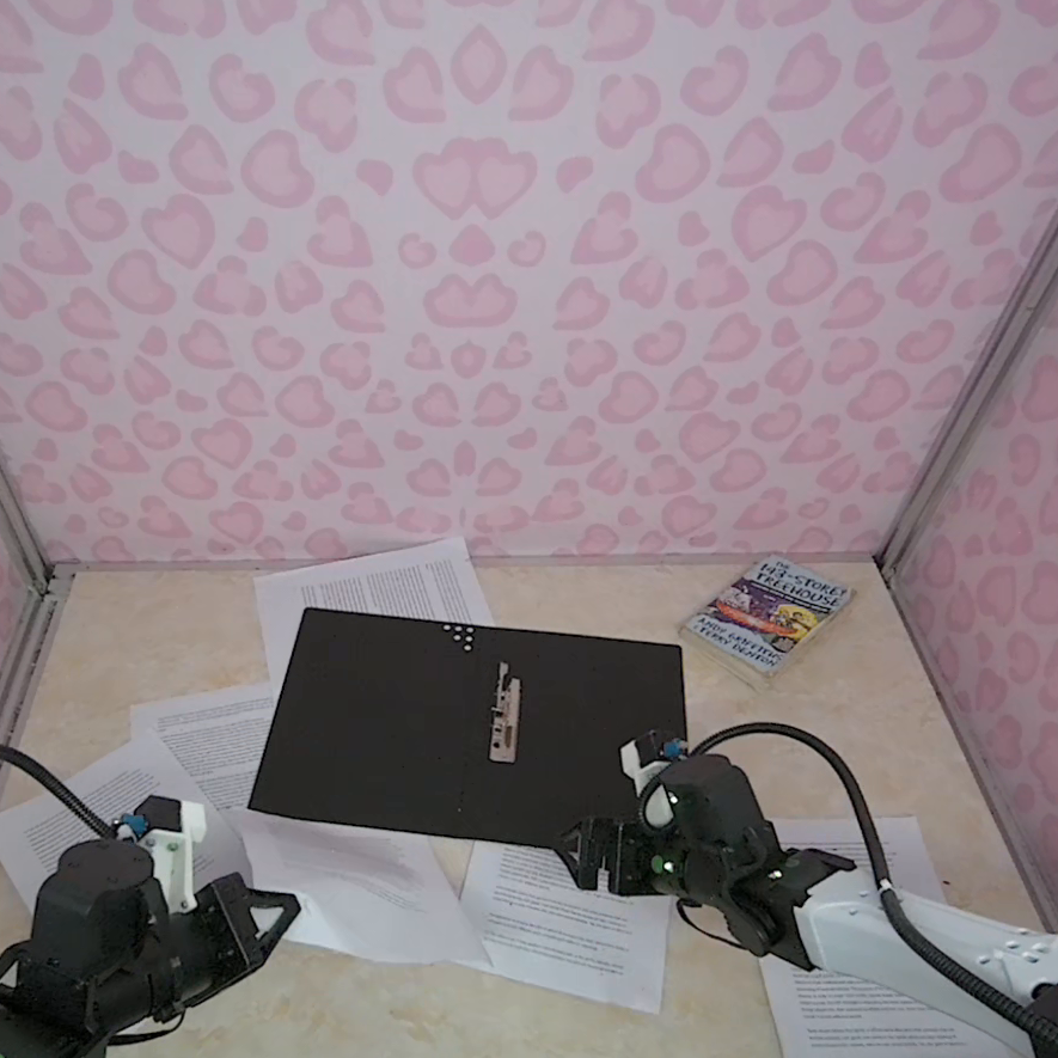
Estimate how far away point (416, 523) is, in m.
1.222
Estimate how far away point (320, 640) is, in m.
1.151
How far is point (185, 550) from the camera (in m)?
1.253
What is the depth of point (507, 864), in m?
0.951
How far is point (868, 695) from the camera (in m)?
1.097
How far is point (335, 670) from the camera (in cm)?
111.5
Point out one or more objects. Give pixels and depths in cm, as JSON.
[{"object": "colourful paperback book", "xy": [769, 613], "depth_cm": 114.7}]
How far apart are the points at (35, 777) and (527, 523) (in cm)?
77.5
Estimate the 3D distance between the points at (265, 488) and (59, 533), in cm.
30.5
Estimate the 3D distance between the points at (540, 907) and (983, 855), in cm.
49.1
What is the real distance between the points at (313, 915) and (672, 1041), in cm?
37.9
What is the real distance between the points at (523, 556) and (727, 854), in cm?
64.8
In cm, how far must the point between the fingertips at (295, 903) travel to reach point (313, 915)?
1.7
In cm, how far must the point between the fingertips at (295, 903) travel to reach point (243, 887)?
8.8
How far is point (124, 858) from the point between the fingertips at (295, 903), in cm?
19.6
